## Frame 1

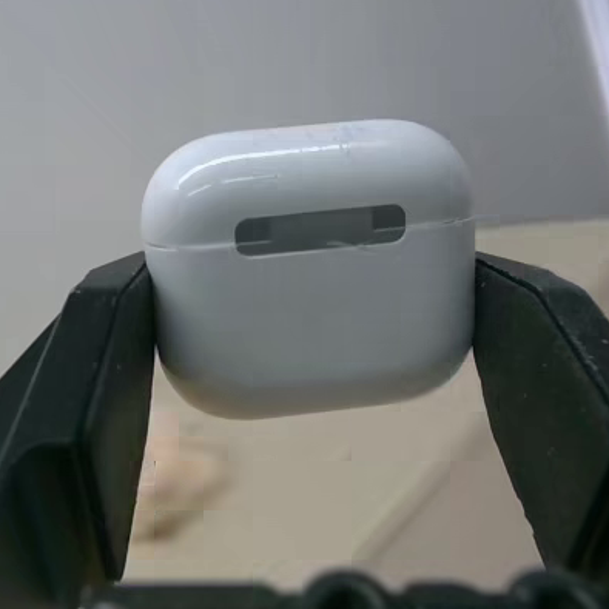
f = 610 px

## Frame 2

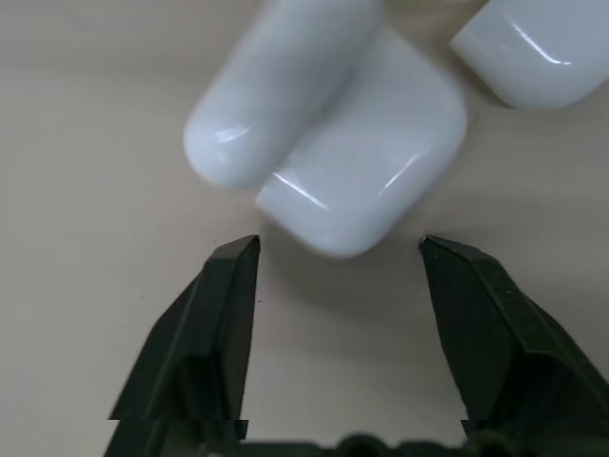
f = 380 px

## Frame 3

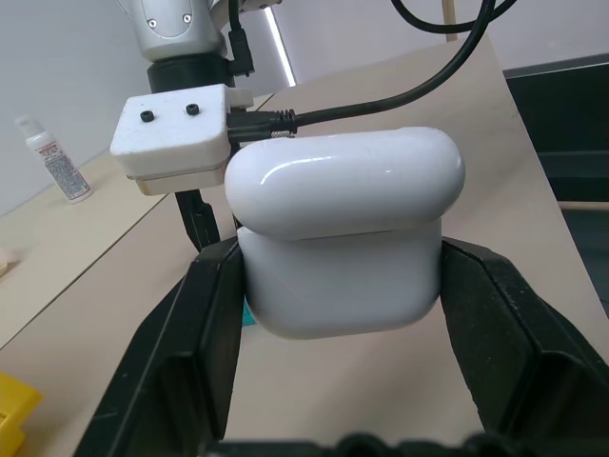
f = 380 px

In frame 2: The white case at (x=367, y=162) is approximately 2.6 cm in width.
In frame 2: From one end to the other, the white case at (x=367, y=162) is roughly 4.6 cm.
